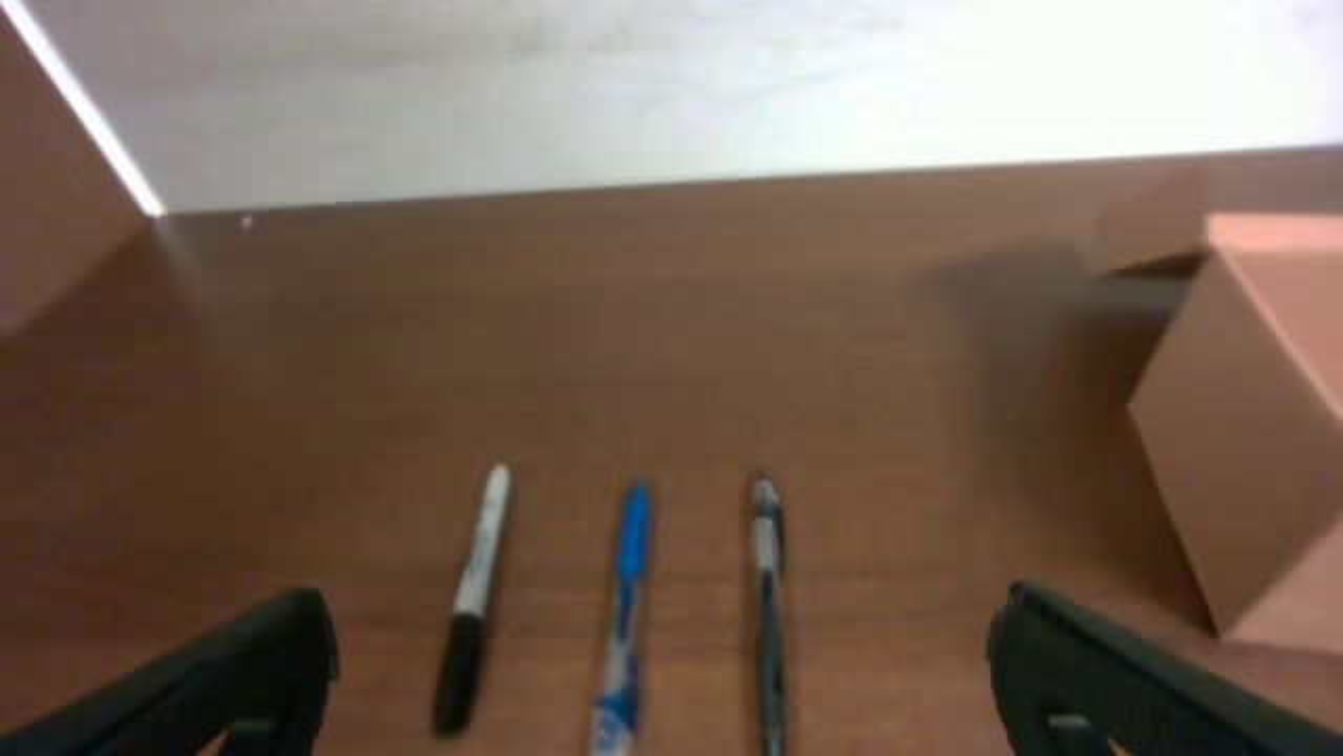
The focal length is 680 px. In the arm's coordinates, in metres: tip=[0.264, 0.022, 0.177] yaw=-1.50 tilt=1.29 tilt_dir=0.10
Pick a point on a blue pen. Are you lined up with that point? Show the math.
Blue pen: pixel (617, 704)
Spot straight below the gripper: below the picture
Error right in the picture ~ -0.040 m
Error up in the picture ~ 0.064 m
Picture right, in the arm's axes = (cos(yaw), sin(yaw)) = (cos(-1.50), sin(-1.50)) = (0.071, -0.997)
Picture up, in the arm's axes = (-sin(yaw), cos(yaw)) = (0.997, 0.071)
Move = error right * picture right + error up * picture up = -0.040 * (0.071, -0.997) + 0.064 * (0.997, 0.071) = (0.061, 0.044) m
New position = tip + move = (0.264, 0.022) + (0.061, 0.044) = (0.325, 0.066) m
Length of the move = sqrt(0.061**2 + 0.044**2) = 0.075 m
Lined up (within 0.02 m)? 0.075 >= 0.02, so no
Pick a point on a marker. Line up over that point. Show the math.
Marker: pixel (464, 658)
Spot straight below the gripper: below the picture
Error right in the picture ~ -0.104 m
Error up in the picture ~ 0.082 m
Picture right, in the arm's axes = (cos(yaw), sin(yaw)) = (cos(-1.50), sin(-1.50)) = (0.071, -0.997)
Picture up, in the arm's axes = (-sin(yaw), cos(yaw)) = (0.997, 0.071)
Move = error right * picture right + error up * picture up = -0.104 * (0.071, -0.997) + 0.082 * (0.997, 0.071) = (0.074, 0.110) m
New position = tip + move = (0.264, 0.022) + (0.074, 0.110) = (0.338, 0.132) m
Length of the move = sqrt(0.074**2 + 0.110**2) = 0.133 m
Lined up before the move (within 0.02 m)? 0.133 >= 0.02, so no
